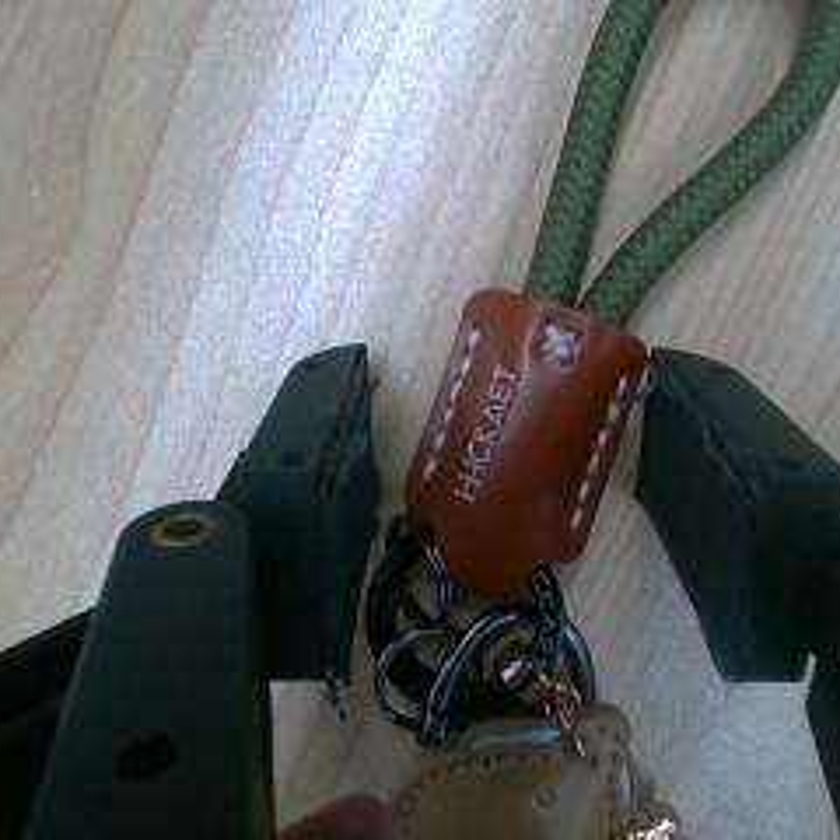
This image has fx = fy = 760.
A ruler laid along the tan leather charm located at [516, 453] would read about 3.9cm.
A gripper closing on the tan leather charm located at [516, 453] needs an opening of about 2.5cm.
